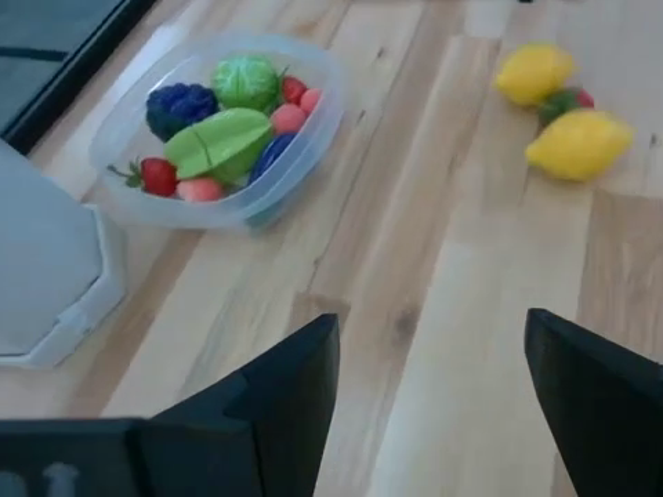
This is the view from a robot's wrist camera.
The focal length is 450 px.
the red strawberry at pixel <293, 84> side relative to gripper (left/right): left
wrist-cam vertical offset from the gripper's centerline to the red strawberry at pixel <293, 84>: 60 mm up
